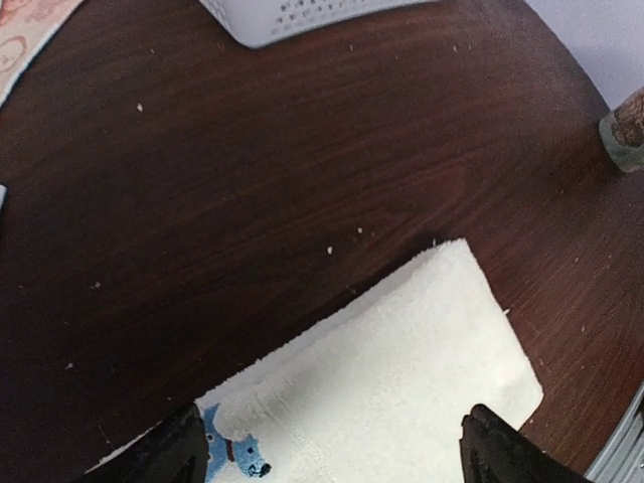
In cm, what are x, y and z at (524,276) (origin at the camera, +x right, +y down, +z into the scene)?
(13.9, 1.8, 21.5)

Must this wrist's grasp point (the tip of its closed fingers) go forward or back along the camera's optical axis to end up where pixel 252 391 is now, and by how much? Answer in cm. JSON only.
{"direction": "forward", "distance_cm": 5.1}

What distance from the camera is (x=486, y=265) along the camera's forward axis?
209mm

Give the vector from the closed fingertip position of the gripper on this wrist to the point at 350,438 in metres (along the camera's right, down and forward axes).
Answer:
(0.009, 0.039, 0.057)

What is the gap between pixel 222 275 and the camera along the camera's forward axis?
17.0 cm

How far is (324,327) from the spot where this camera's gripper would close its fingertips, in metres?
0.074

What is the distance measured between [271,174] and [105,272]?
0.357ft

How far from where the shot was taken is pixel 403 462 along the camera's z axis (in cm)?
15.3

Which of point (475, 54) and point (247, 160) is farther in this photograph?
point (475, 54)

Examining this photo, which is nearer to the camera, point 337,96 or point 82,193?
point 82,193

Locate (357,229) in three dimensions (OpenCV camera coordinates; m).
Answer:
(0.015, -0.012, 0.193)

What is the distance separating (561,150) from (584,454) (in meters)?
0.277

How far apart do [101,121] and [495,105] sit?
304 mm

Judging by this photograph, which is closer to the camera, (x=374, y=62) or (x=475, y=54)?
(x=374, y=62)

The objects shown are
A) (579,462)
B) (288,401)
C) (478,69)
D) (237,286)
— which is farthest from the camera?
(478,69)

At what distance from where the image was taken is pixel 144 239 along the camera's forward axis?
164 millimetres

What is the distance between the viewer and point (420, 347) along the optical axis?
0.167 meters

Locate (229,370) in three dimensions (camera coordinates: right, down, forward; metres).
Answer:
(-0.051, 0.060, 0.159)

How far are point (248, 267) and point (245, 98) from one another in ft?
0.360

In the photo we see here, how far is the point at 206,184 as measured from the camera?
179mm

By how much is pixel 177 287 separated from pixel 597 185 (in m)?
0.376

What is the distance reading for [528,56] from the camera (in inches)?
11.59

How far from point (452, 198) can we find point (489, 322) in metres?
0.085

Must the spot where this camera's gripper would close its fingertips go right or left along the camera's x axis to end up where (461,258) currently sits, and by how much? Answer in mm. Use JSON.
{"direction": "right", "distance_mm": 72}

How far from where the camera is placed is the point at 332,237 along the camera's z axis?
189mm

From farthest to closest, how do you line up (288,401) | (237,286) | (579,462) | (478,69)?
1. (478,69)
2. (579,462)
3. (237,286)
4. (288,401)

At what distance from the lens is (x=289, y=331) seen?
0.561 feet
